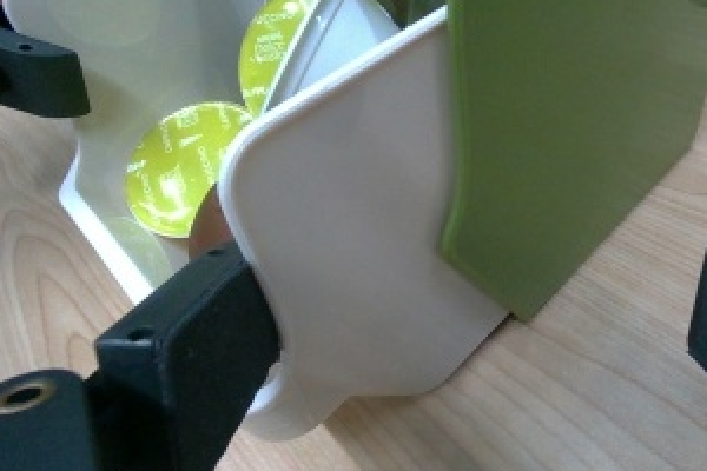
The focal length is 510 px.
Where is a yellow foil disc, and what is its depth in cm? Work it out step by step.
Location: (170, 175)
Opposite edges: (143, 223), (209, 103)
Apparent span = √((209 − 143)² + (223 − 103)²) = 137 px
Actual span ≈ 4.7 cm
Distance = focal length × actual span / apparent span = 510 × 4.7 / 137 = 17.5 cm
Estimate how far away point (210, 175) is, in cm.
17.1
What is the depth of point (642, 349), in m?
0.17
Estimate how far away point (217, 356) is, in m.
0.07
